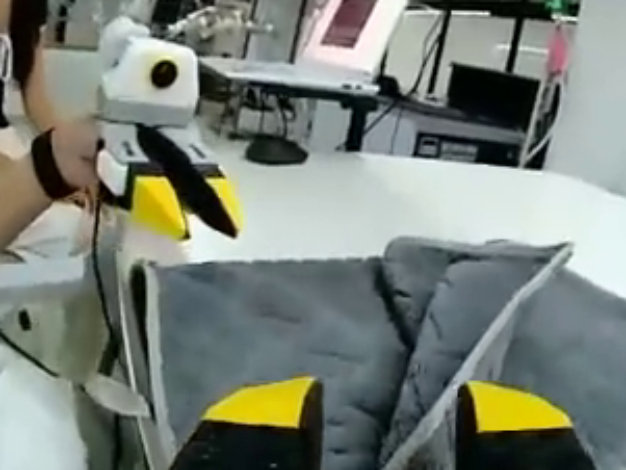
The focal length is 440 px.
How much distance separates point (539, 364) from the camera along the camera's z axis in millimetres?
225

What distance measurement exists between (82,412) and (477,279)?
0.309 meters

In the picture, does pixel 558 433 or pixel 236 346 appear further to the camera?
pixel 236 346

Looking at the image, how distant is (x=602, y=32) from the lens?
7.107 feet

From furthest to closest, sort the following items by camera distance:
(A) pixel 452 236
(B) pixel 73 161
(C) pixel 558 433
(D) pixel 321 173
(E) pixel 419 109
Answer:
(E) pixel 419 109, (D) pixel 321 173, (A) pixel 452 236, (B) pixel 73 161, (C) pixel 558 433

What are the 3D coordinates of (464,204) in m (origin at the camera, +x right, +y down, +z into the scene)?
(0.219, -0.042, 0.610)

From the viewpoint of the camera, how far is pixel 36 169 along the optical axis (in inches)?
13.98

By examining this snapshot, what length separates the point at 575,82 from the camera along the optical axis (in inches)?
93.82

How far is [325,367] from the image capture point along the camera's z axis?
212 millimetres

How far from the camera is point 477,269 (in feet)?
0.837

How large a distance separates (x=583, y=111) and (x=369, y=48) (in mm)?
2367

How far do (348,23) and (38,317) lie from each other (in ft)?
2.395

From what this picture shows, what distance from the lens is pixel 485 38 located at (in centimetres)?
384.4

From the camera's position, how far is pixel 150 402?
0.173 meters

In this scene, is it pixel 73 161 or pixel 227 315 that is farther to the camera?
pixel 73 161

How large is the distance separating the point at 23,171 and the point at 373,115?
7.704 feet

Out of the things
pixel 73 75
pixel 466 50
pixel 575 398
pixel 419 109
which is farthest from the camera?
pixel 466 50

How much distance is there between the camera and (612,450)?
16.3 cm

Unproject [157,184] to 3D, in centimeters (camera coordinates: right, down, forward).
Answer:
(-10.0, -3.0, 26.7)

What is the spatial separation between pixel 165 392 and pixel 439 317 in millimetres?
134

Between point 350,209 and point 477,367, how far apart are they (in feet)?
1.186

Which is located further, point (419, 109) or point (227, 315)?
point (419, 109)

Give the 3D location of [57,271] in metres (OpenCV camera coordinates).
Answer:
(-0.289, 0.048, 0.435)
